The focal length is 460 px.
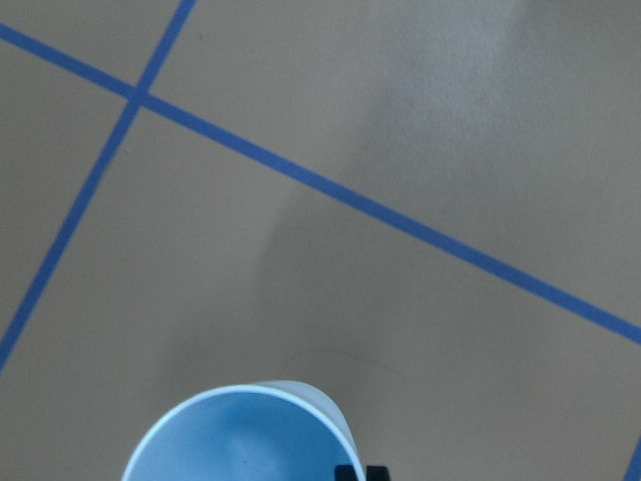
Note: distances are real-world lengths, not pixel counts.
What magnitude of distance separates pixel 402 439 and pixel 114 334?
201 millimetres

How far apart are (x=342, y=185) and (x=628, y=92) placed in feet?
0.678

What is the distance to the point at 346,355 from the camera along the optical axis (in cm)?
30.4

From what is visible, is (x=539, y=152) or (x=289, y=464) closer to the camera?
(x=289, y=464)

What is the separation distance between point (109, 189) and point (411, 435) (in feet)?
0.853

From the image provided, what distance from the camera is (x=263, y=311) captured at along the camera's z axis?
308 millimetres

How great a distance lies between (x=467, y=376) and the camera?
301 millimetres

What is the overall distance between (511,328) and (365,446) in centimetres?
12.2

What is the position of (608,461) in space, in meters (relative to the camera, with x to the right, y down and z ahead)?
(0.184, 0.143, 0.294)

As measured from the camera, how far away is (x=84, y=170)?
1.048 feet

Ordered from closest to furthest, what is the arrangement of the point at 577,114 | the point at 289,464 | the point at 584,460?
the point at 289,464, the point at 584,460, the point at 577,114

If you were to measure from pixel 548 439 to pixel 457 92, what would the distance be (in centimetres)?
23.7

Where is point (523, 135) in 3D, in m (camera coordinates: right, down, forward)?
(0.138, -0.070, 0.315)

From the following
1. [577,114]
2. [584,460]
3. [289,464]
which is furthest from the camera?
[577,114]

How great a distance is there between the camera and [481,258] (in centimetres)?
30.8

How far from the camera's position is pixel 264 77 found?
32.3 centimetres

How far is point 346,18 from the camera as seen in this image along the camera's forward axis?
0.325m

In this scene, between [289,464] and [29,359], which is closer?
[289,464]

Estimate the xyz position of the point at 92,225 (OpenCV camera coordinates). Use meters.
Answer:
(-0.156, -0.009, 0.316)

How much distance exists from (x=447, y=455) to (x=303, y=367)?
10.7 cm

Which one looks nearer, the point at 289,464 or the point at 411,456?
the point at 289,464

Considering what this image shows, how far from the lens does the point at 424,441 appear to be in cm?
29.8

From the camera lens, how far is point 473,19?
1.059 ft
